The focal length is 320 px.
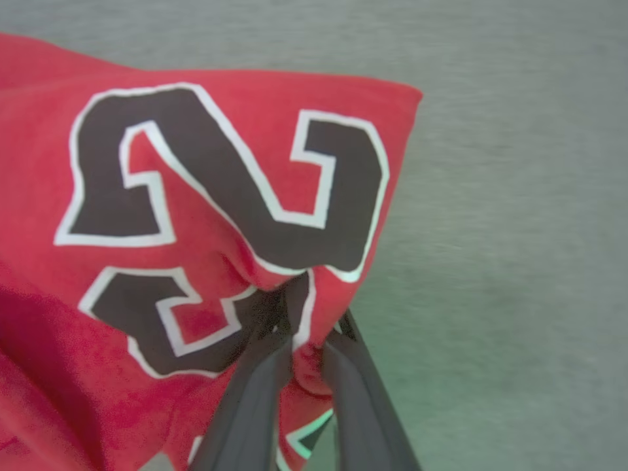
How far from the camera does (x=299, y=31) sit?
157 millimetres

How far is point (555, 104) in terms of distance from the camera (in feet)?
0.53

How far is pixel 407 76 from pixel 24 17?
7.58 inches

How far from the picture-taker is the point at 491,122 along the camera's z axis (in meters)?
0.16

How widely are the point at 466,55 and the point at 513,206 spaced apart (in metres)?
0.08

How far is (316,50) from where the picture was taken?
0.15 m

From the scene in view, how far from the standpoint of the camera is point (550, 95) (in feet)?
0.53

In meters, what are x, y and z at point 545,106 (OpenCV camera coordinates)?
(0.116, -0.064, 0.162)

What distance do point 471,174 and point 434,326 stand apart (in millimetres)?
73

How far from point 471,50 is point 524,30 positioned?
35 mm

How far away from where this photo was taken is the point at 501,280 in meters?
0.15

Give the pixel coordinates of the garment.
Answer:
[4, 164]

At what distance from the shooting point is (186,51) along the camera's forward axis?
0.15 m

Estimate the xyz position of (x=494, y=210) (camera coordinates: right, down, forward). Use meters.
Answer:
(0.085, -0.011, 0.153)

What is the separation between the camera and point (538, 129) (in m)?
0.16
